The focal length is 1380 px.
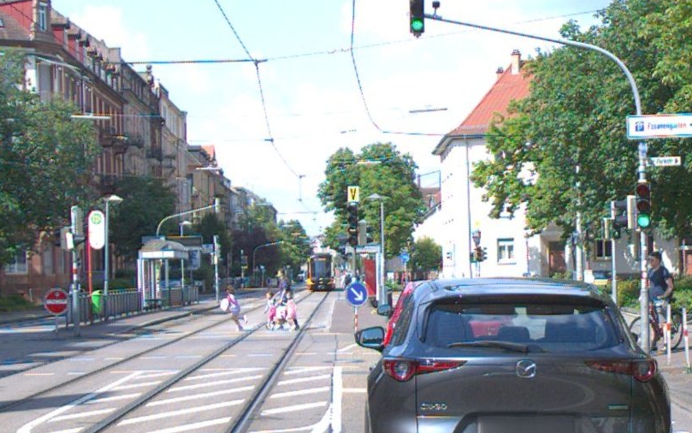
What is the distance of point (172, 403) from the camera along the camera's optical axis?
1722 centimetres

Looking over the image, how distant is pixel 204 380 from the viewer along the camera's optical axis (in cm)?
2090

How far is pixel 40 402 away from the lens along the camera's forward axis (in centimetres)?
1797

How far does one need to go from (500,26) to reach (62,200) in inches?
1947

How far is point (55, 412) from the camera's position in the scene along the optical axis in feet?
54.8

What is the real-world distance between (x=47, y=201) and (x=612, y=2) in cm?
3520

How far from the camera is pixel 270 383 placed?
2005cm

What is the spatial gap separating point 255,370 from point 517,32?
7.65 m

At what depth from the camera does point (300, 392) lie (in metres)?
18.3

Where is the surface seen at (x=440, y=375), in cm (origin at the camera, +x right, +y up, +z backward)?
(51, -81, -739)

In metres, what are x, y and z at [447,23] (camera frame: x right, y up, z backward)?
(1.86, 3.35, -25.27)

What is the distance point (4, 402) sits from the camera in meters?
18.1

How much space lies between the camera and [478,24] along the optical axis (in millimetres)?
25251

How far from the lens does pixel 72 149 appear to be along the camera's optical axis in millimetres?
72254

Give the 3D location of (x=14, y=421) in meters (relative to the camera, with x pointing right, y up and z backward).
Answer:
(-3.66, -2.17, -15.67)

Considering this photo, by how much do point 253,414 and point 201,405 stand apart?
1.31 meters

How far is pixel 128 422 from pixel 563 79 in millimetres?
31911

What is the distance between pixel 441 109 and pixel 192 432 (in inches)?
1846
